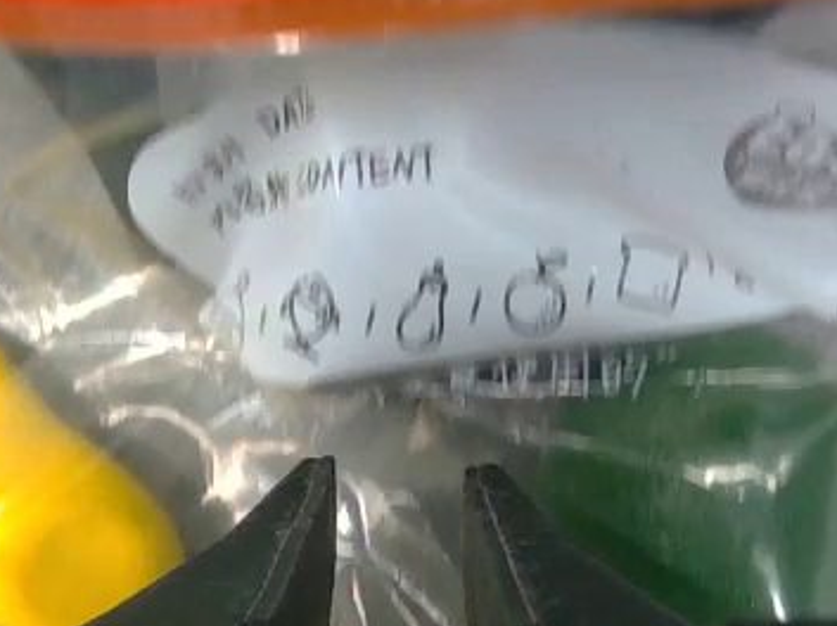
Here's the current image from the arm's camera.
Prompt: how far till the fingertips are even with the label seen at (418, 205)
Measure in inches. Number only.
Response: 1.0

